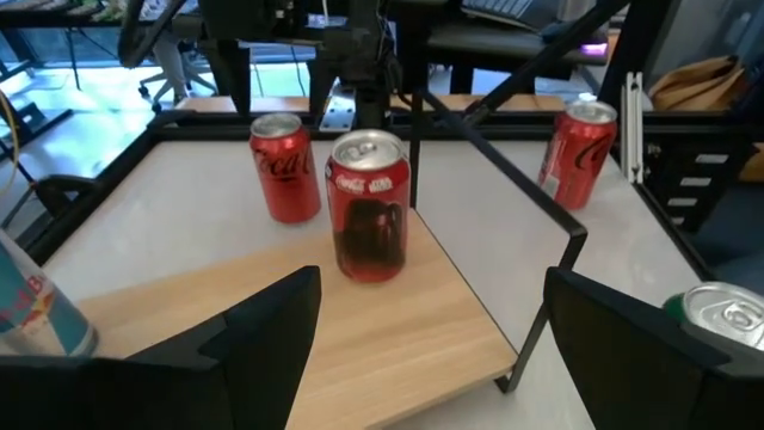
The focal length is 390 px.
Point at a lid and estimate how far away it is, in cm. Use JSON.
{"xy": [367, 149], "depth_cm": 28.5}
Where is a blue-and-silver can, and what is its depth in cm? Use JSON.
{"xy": [45, 329], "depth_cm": 25.7}
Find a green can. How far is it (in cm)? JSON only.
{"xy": [720, 306], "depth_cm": 22.1}
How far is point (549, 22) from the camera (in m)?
0.82
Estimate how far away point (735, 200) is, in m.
0.83
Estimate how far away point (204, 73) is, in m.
2.75
